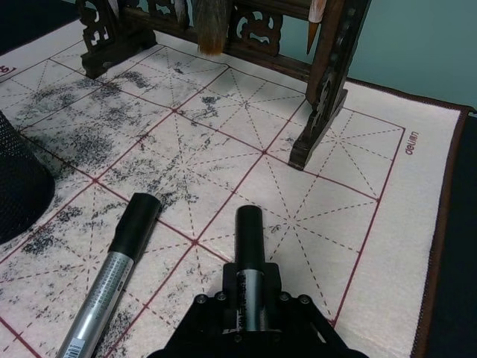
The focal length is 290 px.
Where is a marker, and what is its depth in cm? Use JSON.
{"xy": [135, 227], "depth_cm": 19.0}
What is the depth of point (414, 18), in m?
0.266
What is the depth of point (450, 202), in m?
0.217
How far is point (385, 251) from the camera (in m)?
0.194
